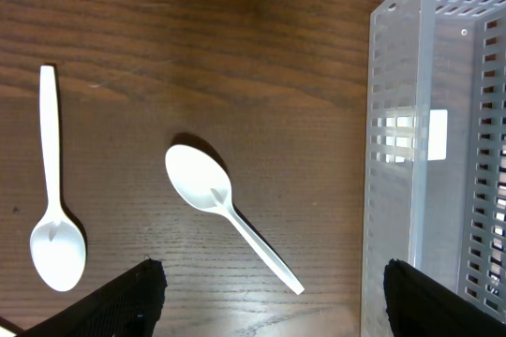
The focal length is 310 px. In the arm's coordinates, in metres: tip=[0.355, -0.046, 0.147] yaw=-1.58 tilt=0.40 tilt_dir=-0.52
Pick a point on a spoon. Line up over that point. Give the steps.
Spoon: at (199, 178)
Where the gripper would land: (231, 191)
Gap right in the picture ≈ -0.025 m
Gap up in the picture ≈ 0.011 m
Picture right, in the arm's axes = (cos(yaw), sin(yaw)) = (cos(-1.58), sin(-1.58)) = (-0.009, -1.000)
Picture up, in the arm's axes = (-sin(yaw), cos(yaw)) = (1.000, -0.009)
Move = gap right × picture right + gap up × picture up = -0.025 × (-0.009, -1.000) + 0.011 × (1.000, -0.009) = (0.011, 0.025) m
Target = tip + move = (0.355, -0.046) + (0.011, 0.025) = (0.366, -0.021) m
Length of the move = √(0.011² + 0.025²) = 0.027 m
Already lined up (within 0.02 m)? 0.027 ≥ 0.02, so no
